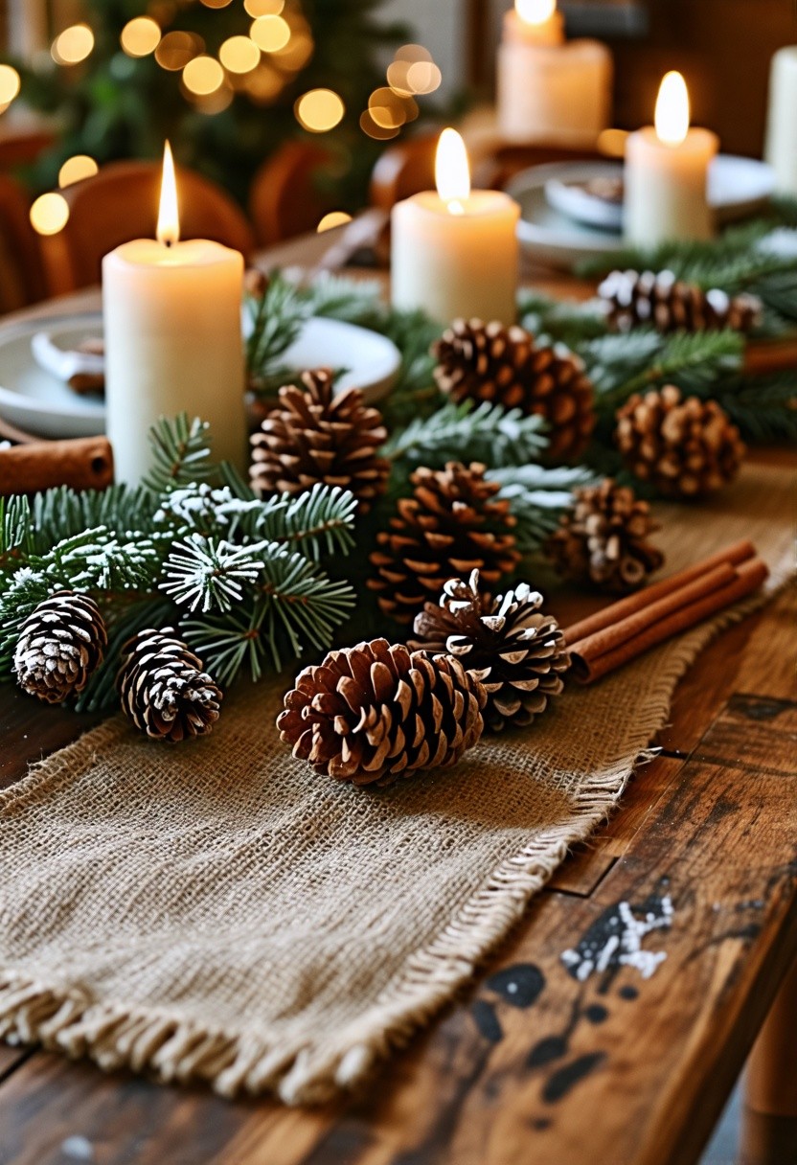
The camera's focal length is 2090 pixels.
### Relative to the camera, is the white ceramic plate at (x=601, y=220) farther off than the bundle of cinnamon sticks?
A) Yes
B) No
A

### Does the large brown pine cone at (x=382, y=715) sit beyond the 40 centimetres mark from the camera?
A) Yes
B) No
A

### From the camera, how far is the surface at (x=585, y=902)?
A) 79.4 centimetres
B) 134.5 centimetres
A

### Is the separation between the cream colored candle at (x=172, y=340) and the camera under 200 centimetres?
A) Yes
B) No
A

### which is nearer, the surface at (x=432, y=922) or the cinnamon stick at (x=671, y=624)
A) the cinnamon stick at (x=671, y=624)
B) the surface at (x=432, y=922)
B

### Camera distance of the surface at (x=520, y=695)?
A) 90.6 centimetres
B) 20.1 centimetres
C) 42.7 centimetres
D) 192.4 centimetres
A

### How far into the scene is the surface at (x=545, y=96), counting from the camera?
A) 69.6 centimetres
B) 209.1 centimetres
C) 120.6 centimetres
D) 40.2 centimetres
B

